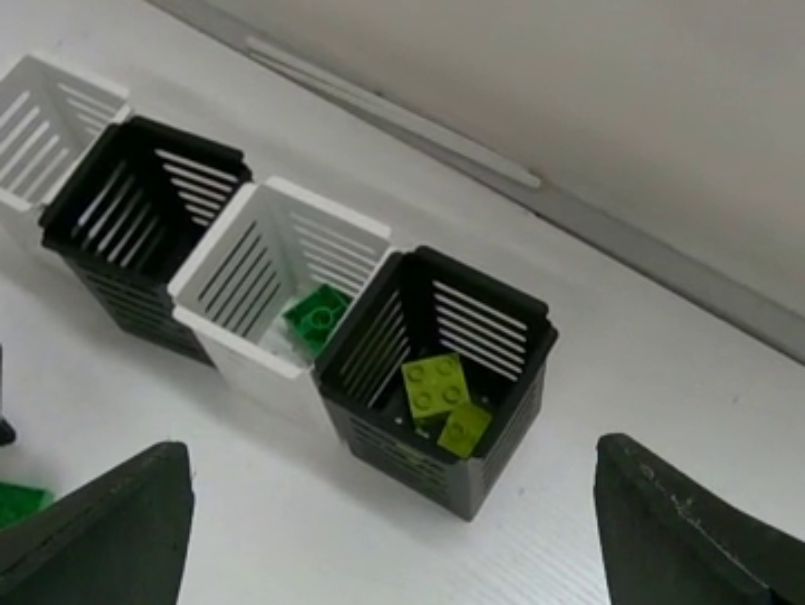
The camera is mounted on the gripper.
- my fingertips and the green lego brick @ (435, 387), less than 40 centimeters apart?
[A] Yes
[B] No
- A
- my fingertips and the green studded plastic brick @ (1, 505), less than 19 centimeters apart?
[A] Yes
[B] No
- B
